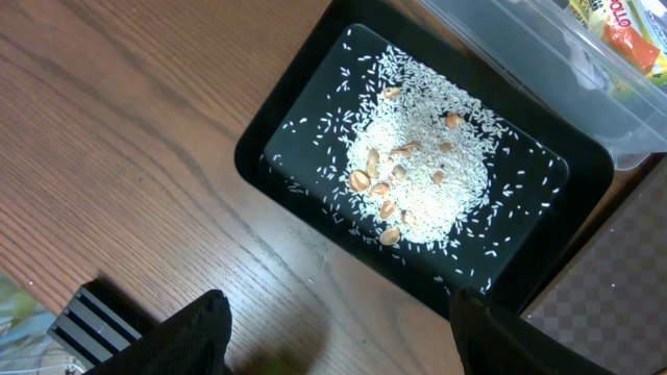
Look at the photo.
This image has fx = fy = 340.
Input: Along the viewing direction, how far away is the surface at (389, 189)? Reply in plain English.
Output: The estimated depth of the surface at (389, 189) from the camera is 12.4 in.
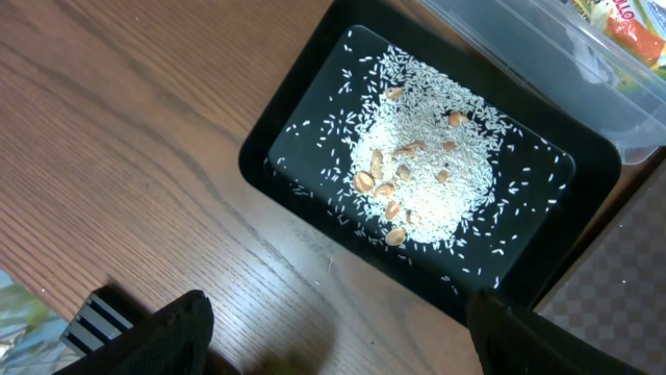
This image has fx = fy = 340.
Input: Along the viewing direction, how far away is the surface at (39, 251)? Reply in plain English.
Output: The estimated depth of the surface at (39, 251) from the camera is 13.8 in.
